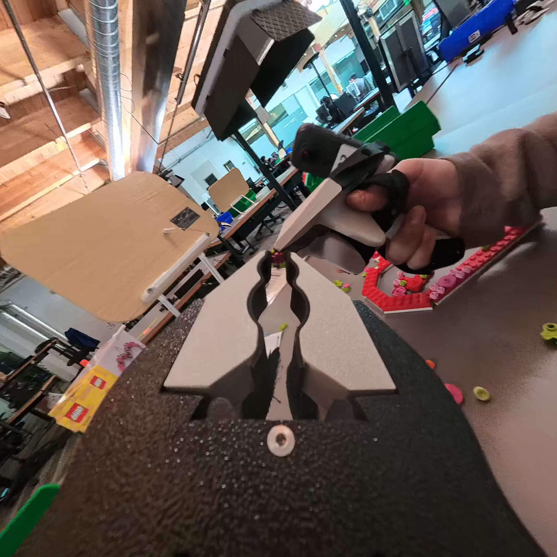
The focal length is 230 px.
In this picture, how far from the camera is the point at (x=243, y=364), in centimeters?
That's 6.9 cm.
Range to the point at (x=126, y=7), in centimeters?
I'd say 229.9 cm.
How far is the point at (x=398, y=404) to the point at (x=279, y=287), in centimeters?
That's roughly 43.2 cm.
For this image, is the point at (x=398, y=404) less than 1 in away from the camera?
no
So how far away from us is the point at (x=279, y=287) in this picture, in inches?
19.3 in, roughly.
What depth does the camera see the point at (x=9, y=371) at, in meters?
About 4.617 m from the camera.
